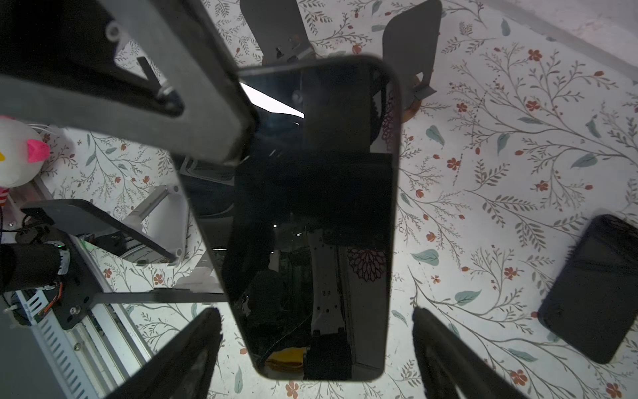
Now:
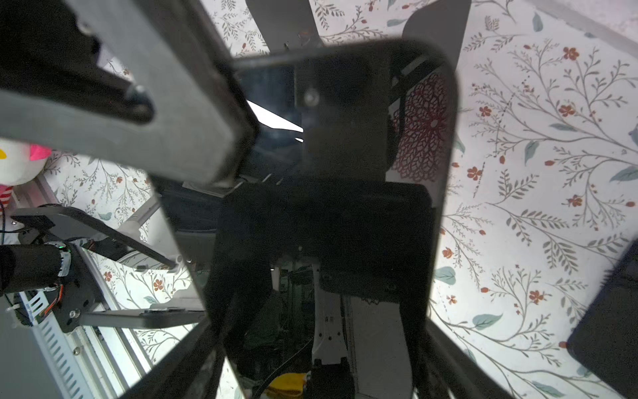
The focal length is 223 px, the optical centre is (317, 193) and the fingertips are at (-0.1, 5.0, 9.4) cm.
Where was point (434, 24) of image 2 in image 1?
[407, 31]
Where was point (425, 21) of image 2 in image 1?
[399, 29]
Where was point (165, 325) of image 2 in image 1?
[173, 300]
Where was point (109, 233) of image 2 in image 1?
[115, 224]
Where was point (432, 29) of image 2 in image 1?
[406, 36]
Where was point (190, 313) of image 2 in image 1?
[195, 292]
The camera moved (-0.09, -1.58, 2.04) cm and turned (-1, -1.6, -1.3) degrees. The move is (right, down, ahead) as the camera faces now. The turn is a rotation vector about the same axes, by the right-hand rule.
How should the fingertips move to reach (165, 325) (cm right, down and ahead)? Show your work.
In image 1: (173, 300)
Lens distortion: small
Without the rotation = (173, 300) rotated by (1, 1.6, 1.3) degrees = (180, 290)
Disparity in y = 290 - 325 = -35 px
Pixels from centre = 290 - 193 = 97 px
Depth = (focal length * move down - pixels from centre * move ahead) / disparity = (223 * (-1.58) - 97 * 2.04) / (-35) = (-352.34 - 197.88) / (-35) = -550.22 / (-35) = 15.7 cm
Right of the camera: about -10.7 cm
Down from the camera: about 8.7 cm
From the fingertips = (right, down, depth) - fingertips = (-10.7, 8.7, 15.7) - (-0.1, 5.0, 9.4) = (-10.6, 3.7, 6.3) cm
Between the fingers? no
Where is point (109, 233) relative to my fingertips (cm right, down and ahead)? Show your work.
In image 1: (115, 224)
Lens distortion: small
Without the rotation = (115, 224) rotated by (1, 1.6, 1.3) degrees = (126, 215)
Disparity in y = 215 - 233 = -18 px
Pixels from centre = 215 - 193 = 22 px
Depth = (focal length * move down - pixels from centre * move ahead) / disparity = (223 * (-1.58) - 22 * 2.04) / (-18) = (-352.34 - 44.88) / (-18) = -397.22 / (-18) = 22.1 cm
Right of the camera: about -20.6 cm
Down from the camera: about 3.8 cm
From the fingertips = (right, down, depth) - fingertips = (-20.6, 3.8, 22.1) - (-0.1, 5.0, 9.4) = (-20.5, -1.2, 12.7) cm
Between the fingers? no
